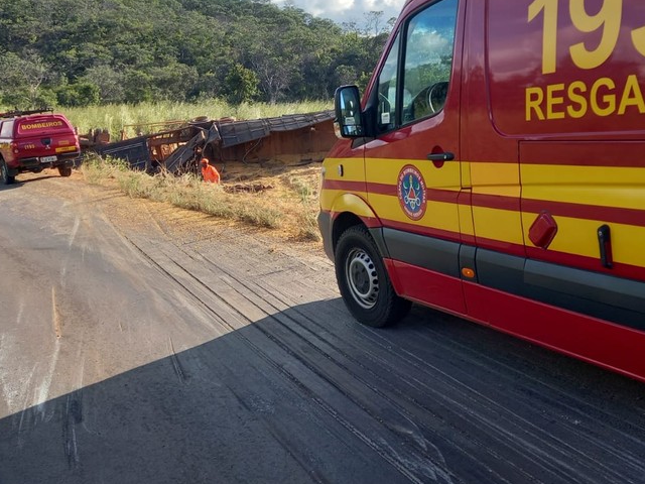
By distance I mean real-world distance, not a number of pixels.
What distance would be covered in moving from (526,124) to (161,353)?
10.2 feet

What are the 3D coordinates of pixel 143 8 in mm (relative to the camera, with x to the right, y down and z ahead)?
(-20243, -26431, 66387)

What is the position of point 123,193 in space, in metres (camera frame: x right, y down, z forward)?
(-4.33, -1.08, 13.03)

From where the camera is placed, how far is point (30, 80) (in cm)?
4244

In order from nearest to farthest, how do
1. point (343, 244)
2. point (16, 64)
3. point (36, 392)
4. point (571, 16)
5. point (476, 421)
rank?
point (571, 16) < point (476, 421) < point (36, 392) < point (343, 244) < point (16, 64)

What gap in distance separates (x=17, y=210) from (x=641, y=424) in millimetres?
11617

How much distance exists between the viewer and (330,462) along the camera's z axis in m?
3.07

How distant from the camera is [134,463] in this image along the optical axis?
3.21m

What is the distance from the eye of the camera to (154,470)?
313cm

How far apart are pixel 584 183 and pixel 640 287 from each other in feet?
1.76

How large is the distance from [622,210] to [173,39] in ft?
183

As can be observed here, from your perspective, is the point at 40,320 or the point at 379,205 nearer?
the point at 379,205

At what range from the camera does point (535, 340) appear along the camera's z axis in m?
3.32

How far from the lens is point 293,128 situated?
2075 centimetres

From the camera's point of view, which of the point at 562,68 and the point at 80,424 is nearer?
the point at 562,68

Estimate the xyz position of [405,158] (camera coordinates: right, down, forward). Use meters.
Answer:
(0.56, -0.56, 3.98)

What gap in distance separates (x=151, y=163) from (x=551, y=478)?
15603mm

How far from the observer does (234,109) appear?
29.9 meters

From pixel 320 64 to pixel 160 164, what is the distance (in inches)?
1256

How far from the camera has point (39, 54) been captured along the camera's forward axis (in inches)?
2002

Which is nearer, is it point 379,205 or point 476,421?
point 476,421

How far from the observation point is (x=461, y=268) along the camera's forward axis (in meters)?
3.71

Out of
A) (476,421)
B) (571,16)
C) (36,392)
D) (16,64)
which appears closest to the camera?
(571,16)
